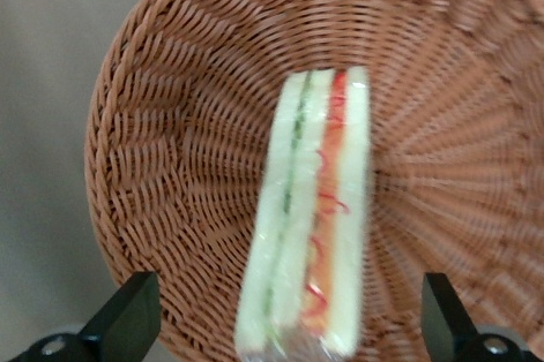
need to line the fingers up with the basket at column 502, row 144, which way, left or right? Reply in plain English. Right!
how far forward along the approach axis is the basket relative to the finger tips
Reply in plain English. Looks like 11.1 cm.
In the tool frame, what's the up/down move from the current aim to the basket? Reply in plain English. 2.9 cm up.
